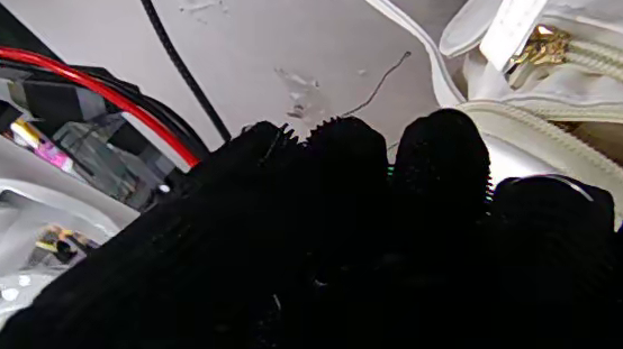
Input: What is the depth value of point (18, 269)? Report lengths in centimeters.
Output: Around 23.0 cm.
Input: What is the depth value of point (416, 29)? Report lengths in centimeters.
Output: Around 29.8 cm.
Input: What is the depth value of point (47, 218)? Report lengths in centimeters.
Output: Around 24.0 cm.
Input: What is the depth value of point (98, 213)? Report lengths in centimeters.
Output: Around 24.5 cm.
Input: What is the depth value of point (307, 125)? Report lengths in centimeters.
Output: Around 52.5 cm.
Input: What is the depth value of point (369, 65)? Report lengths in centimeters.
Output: Around 38.0 cm.
